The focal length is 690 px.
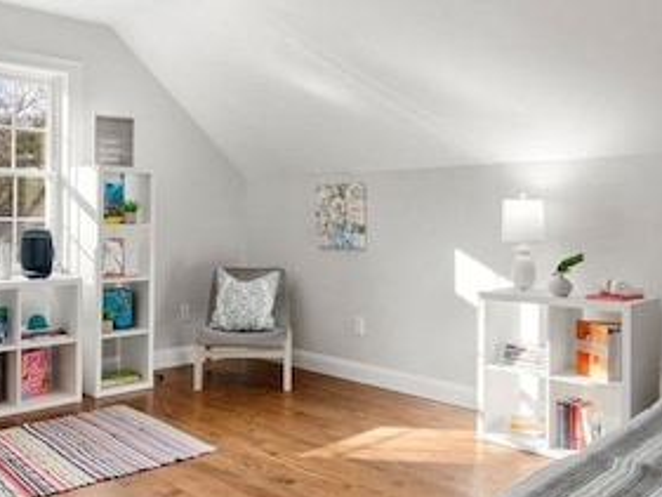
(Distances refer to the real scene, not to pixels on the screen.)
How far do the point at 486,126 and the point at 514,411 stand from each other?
5.21 feet

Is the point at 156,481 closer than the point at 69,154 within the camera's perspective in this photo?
Yes

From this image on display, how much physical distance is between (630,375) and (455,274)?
1.32 meters

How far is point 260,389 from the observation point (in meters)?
4.65

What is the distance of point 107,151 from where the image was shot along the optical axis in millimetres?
4655

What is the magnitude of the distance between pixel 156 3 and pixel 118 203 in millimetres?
1292

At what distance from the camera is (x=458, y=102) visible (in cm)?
379

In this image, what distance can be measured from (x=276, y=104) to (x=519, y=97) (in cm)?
172

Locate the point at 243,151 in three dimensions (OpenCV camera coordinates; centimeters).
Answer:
(-68, -76, 532)

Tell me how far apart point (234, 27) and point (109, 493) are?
2643 millimetres

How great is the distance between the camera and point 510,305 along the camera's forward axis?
3995 mm

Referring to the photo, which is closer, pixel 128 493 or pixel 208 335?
pixel 128 493

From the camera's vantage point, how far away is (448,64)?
355 cm

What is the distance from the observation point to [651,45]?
293 cm

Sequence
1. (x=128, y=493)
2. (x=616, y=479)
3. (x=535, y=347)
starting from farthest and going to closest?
(x=535, y=347), (x=128, y=493), (x=616, y=479)

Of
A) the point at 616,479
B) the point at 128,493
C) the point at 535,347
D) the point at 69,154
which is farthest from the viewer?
the point at 69,154

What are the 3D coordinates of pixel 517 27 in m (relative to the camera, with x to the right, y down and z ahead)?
(0.85, -1.02, 3.12)

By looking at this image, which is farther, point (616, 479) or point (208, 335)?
point (208, 335)

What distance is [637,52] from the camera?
299cm

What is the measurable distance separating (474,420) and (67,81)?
3.38 metres

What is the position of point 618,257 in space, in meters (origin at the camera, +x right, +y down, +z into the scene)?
(1.50, 0.04, 3.64)

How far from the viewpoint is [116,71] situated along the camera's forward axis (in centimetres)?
477

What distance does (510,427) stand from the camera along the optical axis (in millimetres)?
3747
